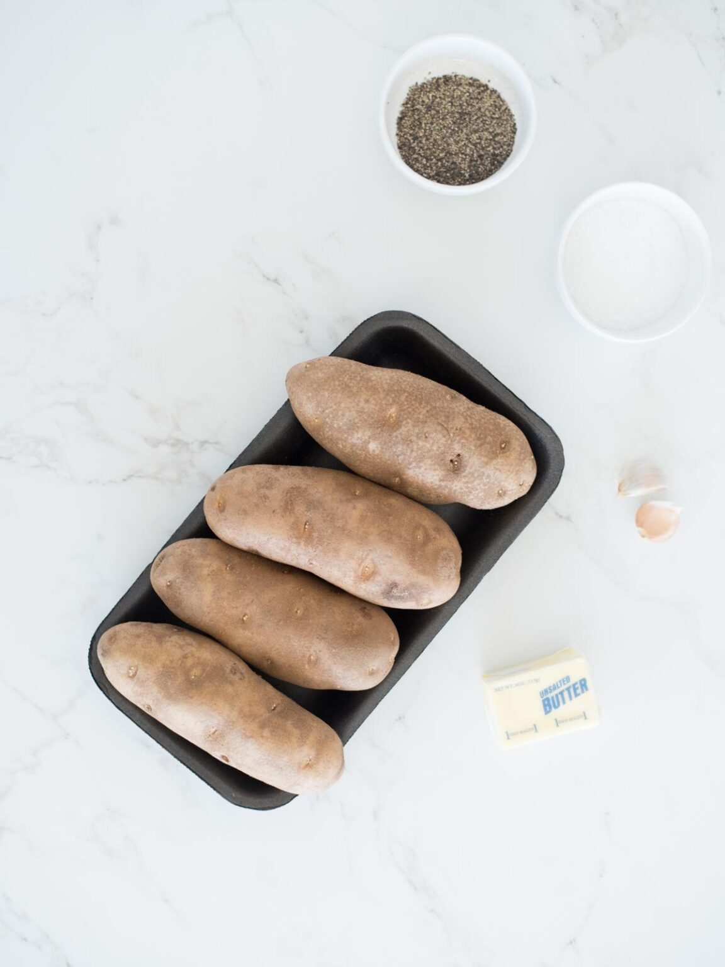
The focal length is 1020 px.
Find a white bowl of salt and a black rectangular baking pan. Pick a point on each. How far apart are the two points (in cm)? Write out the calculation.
White bowl of salt: at (632, 261), depth ~ 52.9 cm
Black rectangular baking pan: at (410, 625), depth ~ 50.0 cm
Gap in the image plane ~ 21.9 cm
Depth gap = 52.9 - 50.0 = 2.9 cm
Distance = sqrt(gap in the image plane**2 + depth gap**2) = sqrt(21.9**2 + 2.9**2) = 22.1 cm
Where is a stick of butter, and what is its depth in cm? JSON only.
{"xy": [540, 698], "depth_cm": 53.1}
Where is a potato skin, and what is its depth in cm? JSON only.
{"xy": [339, 532], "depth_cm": 46.0}
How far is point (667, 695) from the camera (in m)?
0.549
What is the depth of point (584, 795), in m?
0.553
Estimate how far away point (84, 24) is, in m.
0.547
